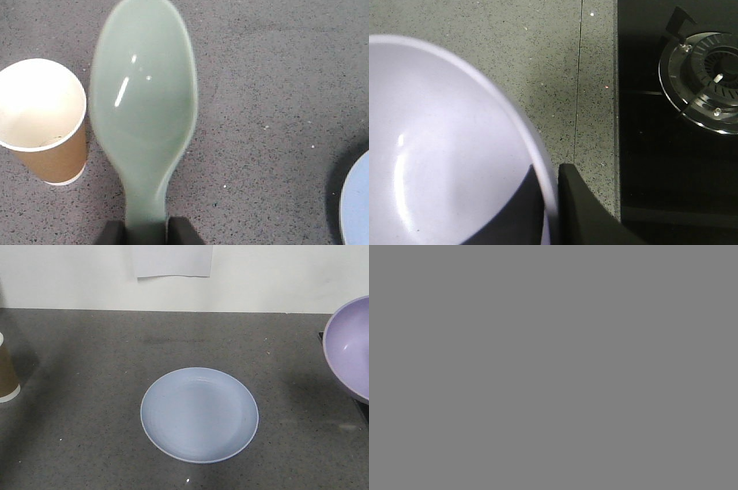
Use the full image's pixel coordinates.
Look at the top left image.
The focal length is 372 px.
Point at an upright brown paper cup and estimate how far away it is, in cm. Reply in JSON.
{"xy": [39, 121], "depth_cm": 38.5}
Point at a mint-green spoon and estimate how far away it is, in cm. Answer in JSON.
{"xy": [143, 109], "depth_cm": 12.9}
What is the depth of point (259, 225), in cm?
40.8
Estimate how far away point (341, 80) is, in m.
0.49
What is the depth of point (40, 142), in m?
0.40
